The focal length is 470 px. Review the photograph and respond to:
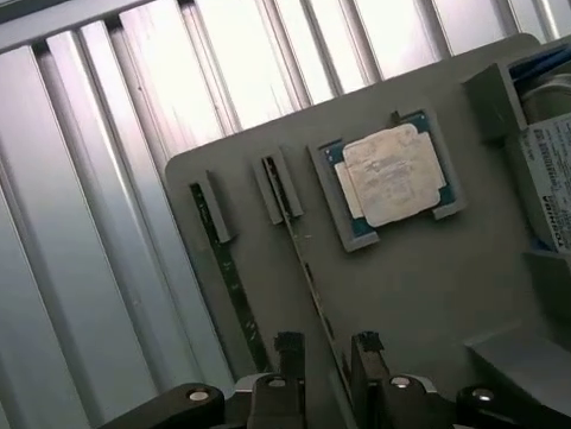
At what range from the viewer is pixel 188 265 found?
9.76 inches

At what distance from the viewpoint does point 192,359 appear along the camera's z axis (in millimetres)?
250

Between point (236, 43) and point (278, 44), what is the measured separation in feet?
0.07

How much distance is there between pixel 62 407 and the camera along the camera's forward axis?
251 millimetres

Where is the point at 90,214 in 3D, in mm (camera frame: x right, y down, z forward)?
(-102, 0, 249)

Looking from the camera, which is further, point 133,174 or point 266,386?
point 133,174

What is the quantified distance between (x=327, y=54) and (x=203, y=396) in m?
0.20

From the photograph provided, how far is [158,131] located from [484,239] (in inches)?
7.10

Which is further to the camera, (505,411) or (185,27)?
(185,27)

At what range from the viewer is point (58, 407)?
25.1 cm

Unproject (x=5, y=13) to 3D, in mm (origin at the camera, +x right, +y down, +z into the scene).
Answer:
(-147, -105, 245)

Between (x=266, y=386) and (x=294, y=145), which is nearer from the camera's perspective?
(x=266, y=386)

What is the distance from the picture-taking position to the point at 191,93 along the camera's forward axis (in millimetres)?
247

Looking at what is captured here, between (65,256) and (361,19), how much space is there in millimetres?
200

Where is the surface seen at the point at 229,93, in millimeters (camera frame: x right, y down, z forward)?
(-29, -64, 246)

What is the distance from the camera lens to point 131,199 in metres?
0.25

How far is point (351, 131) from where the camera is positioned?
23.9cm

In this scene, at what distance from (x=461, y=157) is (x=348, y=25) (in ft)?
0.30

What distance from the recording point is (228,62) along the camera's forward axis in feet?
0.81

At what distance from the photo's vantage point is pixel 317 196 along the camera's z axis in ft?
0.78

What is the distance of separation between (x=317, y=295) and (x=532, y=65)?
147 millimetres
